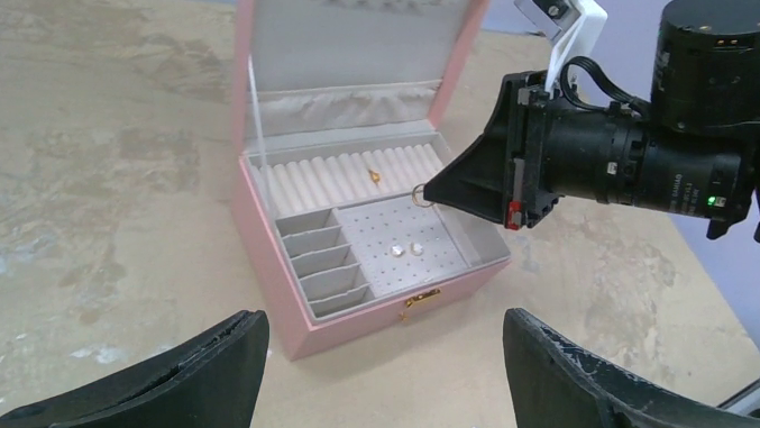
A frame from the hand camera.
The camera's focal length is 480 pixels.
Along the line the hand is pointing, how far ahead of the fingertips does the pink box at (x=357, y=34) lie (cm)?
32.9

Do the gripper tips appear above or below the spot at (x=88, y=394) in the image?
above

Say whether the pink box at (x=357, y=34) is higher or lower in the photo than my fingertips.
higher

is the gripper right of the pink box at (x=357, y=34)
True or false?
true

